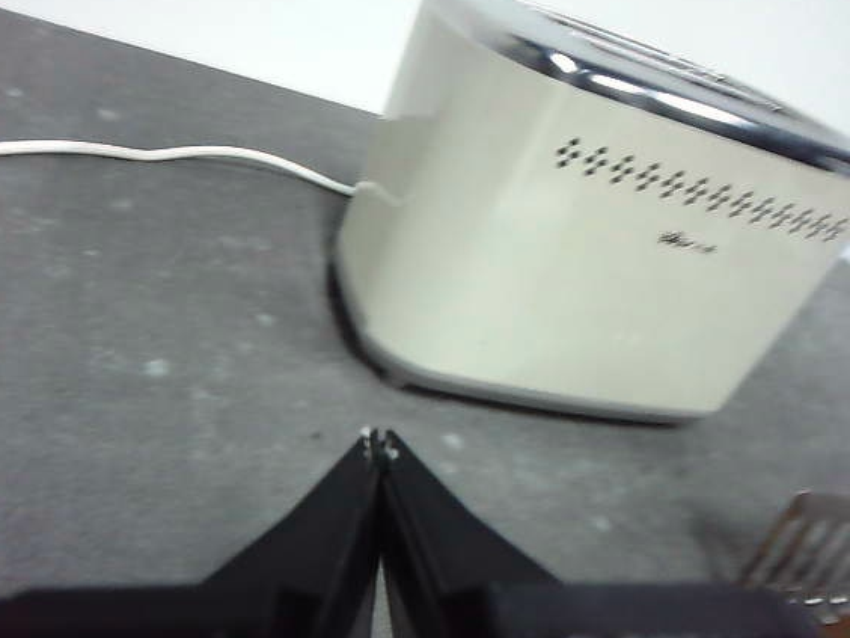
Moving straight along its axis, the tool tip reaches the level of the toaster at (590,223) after 18.2 cm.
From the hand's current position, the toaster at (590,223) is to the right.
